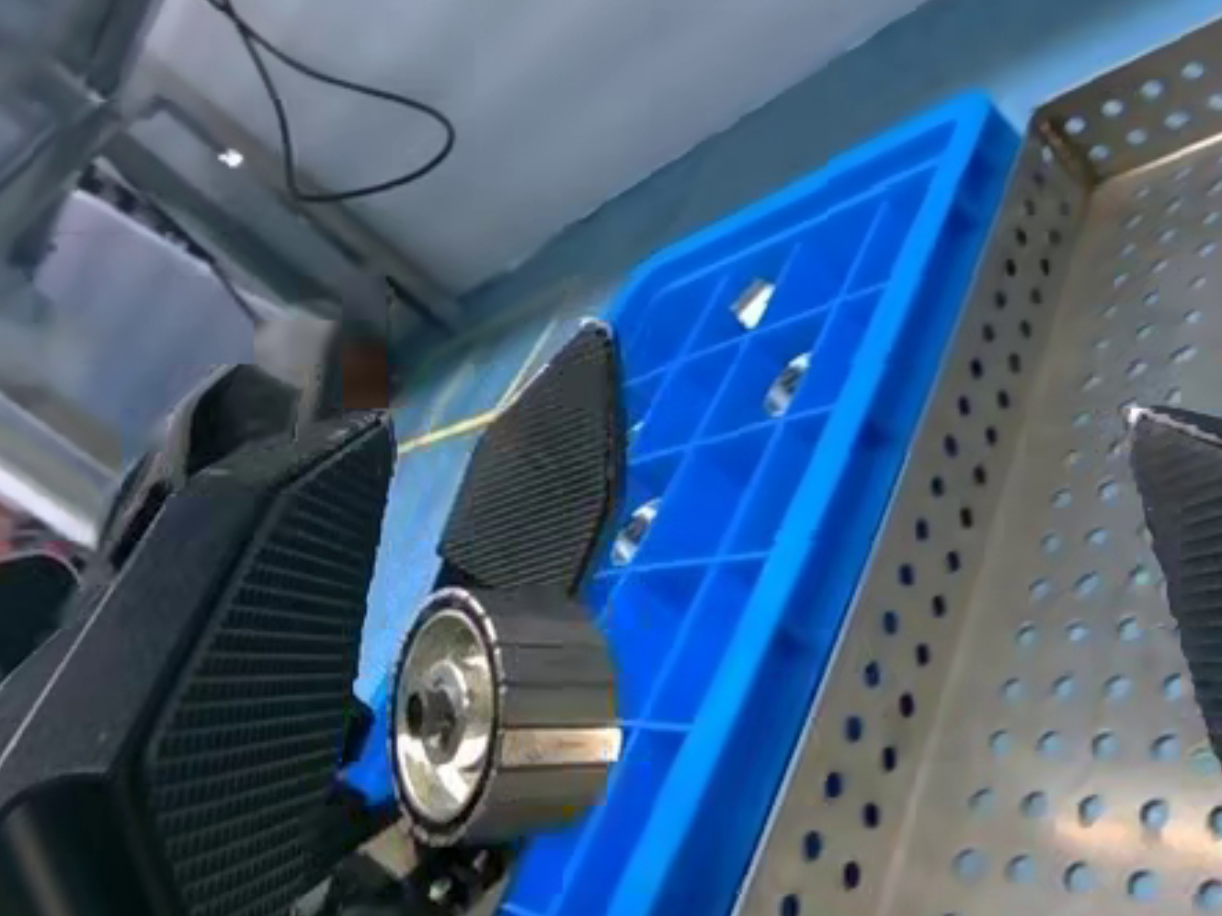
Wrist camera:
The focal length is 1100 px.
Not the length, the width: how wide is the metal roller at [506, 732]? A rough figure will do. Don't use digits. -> four centimetres
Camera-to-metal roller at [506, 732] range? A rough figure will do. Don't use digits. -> seventeen centimetres
